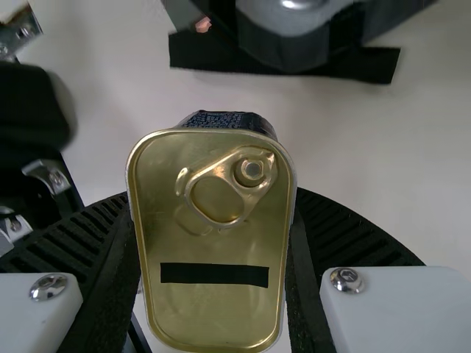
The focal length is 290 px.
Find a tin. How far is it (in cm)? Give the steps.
Position in the image: (213, 308)
Edge pixels: (136, 232), (288, 232)
Size in pixels = 288 - 136 = 152 px
Actual size ≈ 5.1 cm
Depth = focal length · actual size / size in pixels = 290 · 5.1 / 152 = 9.7 cm
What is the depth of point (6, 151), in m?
0.258
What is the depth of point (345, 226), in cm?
8.9
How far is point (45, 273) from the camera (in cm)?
6.6
